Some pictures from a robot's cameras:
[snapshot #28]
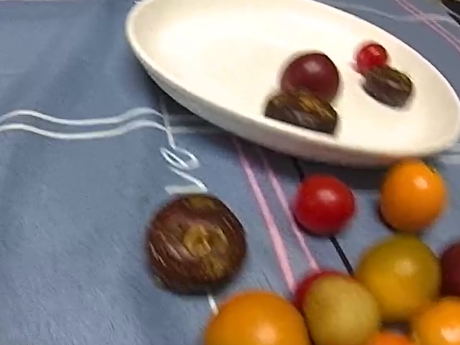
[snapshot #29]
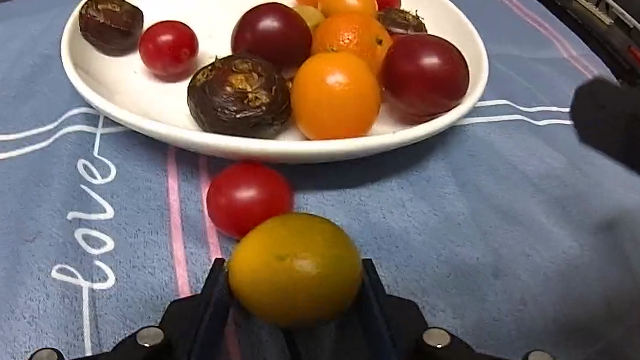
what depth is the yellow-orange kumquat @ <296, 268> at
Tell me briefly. Looks like 96 millimetres.
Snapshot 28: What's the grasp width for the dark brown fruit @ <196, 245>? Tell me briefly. That'd be about 40 millimetres.
